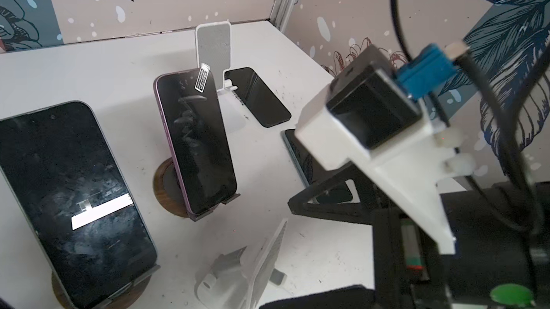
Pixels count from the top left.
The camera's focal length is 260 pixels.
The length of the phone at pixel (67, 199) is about 147 mm.
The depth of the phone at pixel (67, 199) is 202 mm.
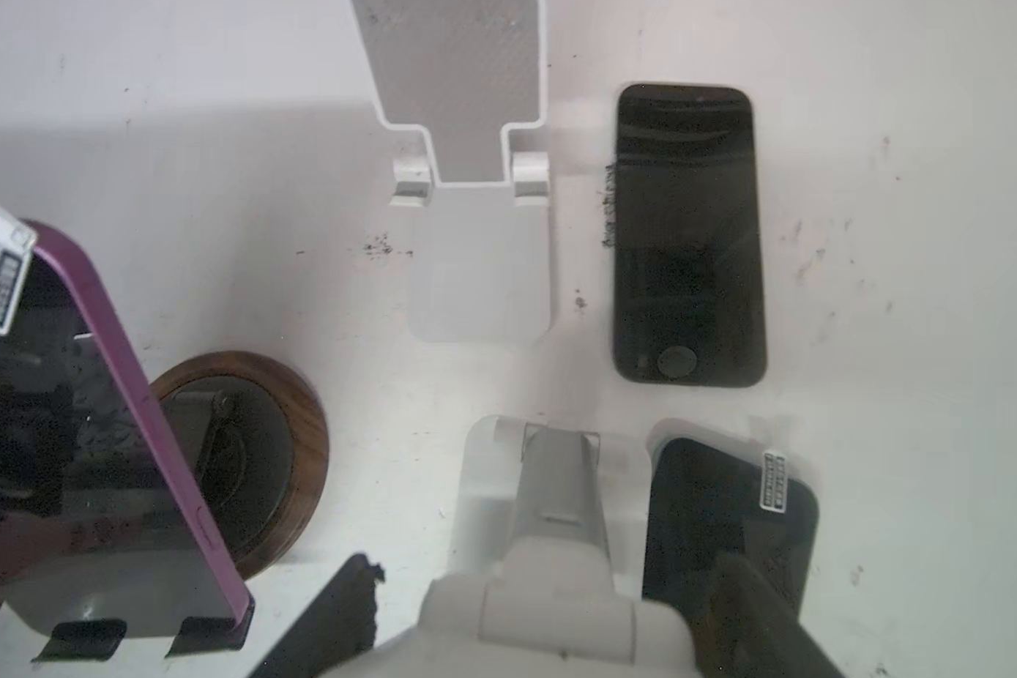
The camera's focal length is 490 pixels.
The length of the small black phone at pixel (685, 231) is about 148 mm.
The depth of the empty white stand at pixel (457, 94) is 182 mm.
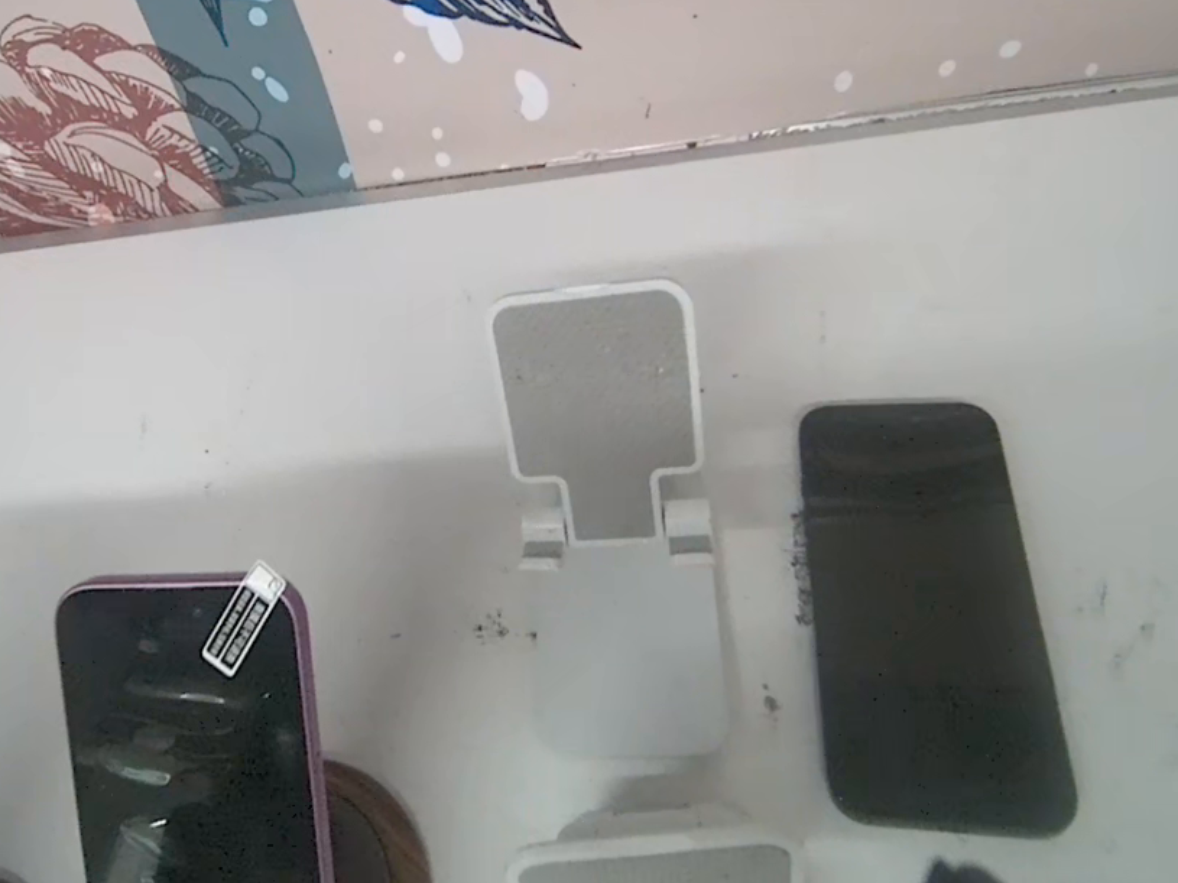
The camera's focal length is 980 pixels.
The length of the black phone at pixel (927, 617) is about 147 mm.
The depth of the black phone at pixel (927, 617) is 337 mm.
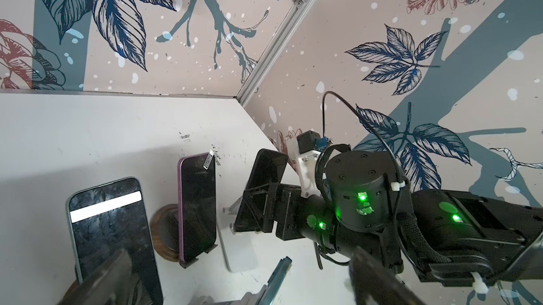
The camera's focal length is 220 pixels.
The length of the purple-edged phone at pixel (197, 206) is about 145 mm.
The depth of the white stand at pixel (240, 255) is 419 mm.
